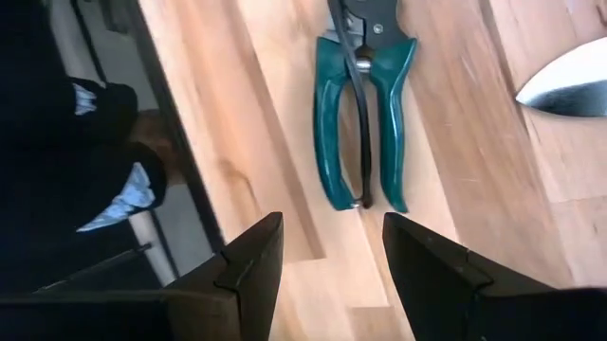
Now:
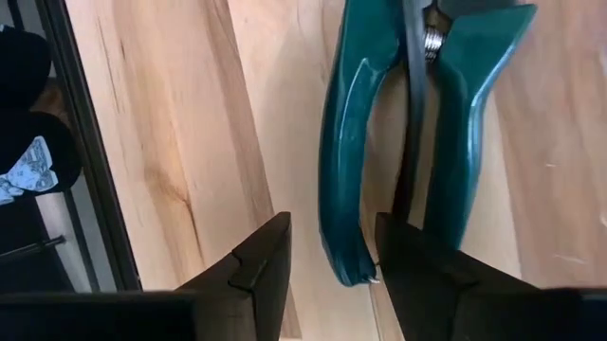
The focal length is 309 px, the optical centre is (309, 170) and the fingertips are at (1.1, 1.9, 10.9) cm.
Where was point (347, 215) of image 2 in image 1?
[335, 180]
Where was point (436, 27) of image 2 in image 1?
[366, 56]
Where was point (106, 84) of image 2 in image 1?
[191, 113]
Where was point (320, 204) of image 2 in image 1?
[319, 173]
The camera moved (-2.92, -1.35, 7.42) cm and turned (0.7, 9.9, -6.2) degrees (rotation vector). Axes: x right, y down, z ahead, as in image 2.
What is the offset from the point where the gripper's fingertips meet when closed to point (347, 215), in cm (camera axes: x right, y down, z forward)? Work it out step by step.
Match in image 1: (335, 180)
Lens distortion: small
Corrected for the turn = (335, 180) rotated by (-0.7, -9.9, 6.2) degrees = (280, 184)
Disparity in x = 280 − 347 = -67 px
Pixels from centre = 280 − 309 = -29 px
Depth = (focal length × move right − pixels from centre × move ahead) / disparity = (309 × (-2.92) − (-29) × 7.42) / (-67) = (-902.28 − (-215.18)) / (-67) = -687.1 / (-67) = 10.3 cm
Right of the camera = (x − centre x) × depth / focal length = (347 − 309) × 10.3 / 309 = 1.3 cm
Down from the camera = (y − centre y) × depth / focal length = (215 − 170) × 10.3 / 309 = 1.5 cm
Offset = (right, down, depth) − fingertips = (1.3, 1.5, 10.3) − (1.1, 1.9, 10.9) = (0.2, -0.4, -0.6) cm
Would closing now pinch that exact spot? yes
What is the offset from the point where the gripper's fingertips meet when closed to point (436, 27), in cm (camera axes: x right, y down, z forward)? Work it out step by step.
Match in image 1: (366, 56)
Lens distortion: small
Corrected for the turn = (366, 56) rotated by (-0.7, -9.9, 6.2) degrees = (323, 66)
Disparity in x = 323 − 436 = -113 px
Pixels from centre = 323 − 309 = 14 px
Depth = (focal length × move right − pixels from centre × move ahead) / disparity = (309 × (-2.92) − 14 × 7.42) / (-113) = (-902.28 − 103.88) / (-113) = -1006.16 / (-113) = 8.9 cm
Right of the camera = (x − centre x) × depth / focal length = (436 − 309) × 8.9 / 309 = 3.7 cm
Down from the camera = (y − centre y) × depth / focal length = (27 − 170) × 8.9 / 309 = -4.1 cm
Offset = (right, down, depth) − fingertips = (3.7, -4.1, 8.9) − (1.1, 1.9, 10.9) = (2.6, -6.0, -2.0) cm
Would closing now pinch that exact spot? no
